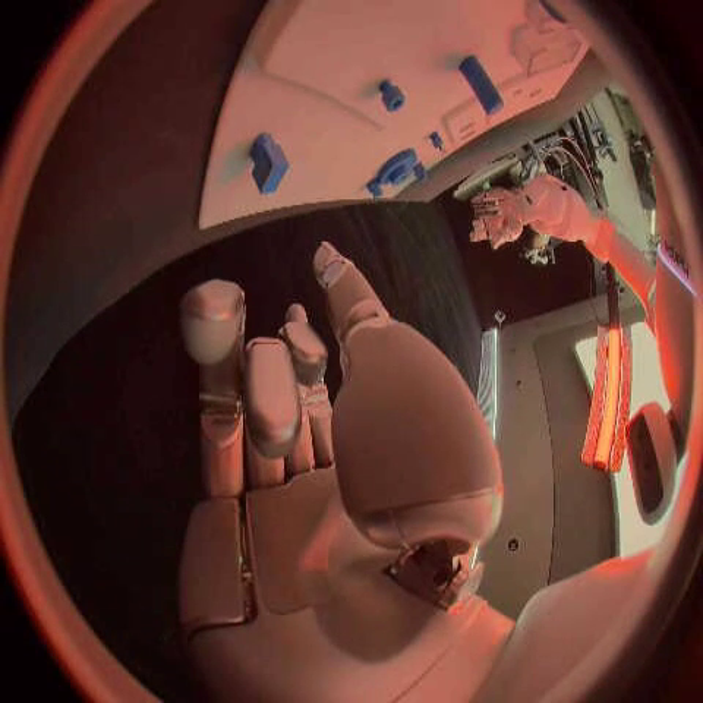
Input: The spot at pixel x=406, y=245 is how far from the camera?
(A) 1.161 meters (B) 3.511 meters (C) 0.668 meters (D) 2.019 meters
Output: A
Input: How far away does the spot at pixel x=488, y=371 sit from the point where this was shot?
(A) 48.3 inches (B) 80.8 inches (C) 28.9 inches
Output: B
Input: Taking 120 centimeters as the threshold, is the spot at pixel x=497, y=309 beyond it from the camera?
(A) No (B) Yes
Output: B
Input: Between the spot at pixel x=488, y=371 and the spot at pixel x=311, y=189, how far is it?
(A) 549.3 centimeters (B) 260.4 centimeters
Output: B
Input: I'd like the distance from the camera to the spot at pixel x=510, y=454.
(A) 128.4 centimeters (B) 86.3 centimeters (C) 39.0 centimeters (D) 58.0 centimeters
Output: A
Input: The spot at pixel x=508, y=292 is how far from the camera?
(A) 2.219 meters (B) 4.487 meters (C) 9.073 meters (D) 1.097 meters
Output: A
